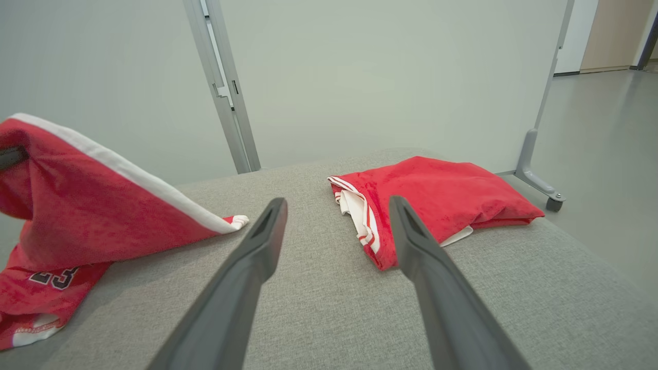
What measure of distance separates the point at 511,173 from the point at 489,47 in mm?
533

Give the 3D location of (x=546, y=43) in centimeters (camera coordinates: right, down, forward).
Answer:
(69.9, -44.7, 75.8)

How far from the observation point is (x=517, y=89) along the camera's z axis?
2.695 feet

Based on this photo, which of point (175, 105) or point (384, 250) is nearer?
point (384, 250)

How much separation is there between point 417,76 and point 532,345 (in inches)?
28.75

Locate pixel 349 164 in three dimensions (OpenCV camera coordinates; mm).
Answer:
(44, -37, 472)

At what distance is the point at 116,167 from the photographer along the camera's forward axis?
21.6cm

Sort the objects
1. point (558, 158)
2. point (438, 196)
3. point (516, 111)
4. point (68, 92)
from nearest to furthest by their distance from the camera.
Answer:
point (438, 196), point (68, 92), point (516, 111), point (558, 158)

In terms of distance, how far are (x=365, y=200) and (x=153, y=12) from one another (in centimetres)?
66.6

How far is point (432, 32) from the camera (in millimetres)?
695

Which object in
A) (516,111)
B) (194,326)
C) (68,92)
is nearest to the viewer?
(194,326)

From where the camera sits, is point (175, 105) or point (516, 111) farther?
point (516, 111)

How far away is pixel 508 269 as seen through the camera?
240 mm

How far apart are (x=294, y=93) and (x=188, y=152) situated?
13.92 inches

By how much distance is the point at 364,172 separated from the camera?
0.371 m

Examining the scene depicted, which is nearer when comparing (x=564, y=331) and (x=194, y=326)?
(x=194, y=326)

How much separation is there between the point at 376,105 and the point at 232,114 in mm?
427

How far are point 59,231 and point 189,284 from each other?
12.3 cm

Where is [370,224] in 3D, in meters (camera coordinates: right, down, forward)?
(0.046, 0.043, 0.264)

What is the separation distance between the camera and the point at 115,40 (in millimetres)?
572

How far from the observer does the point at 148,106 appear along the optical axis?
2.143 ft

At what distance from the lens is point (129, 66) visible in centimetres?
60.2

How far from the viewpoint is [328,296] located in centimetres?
22.7
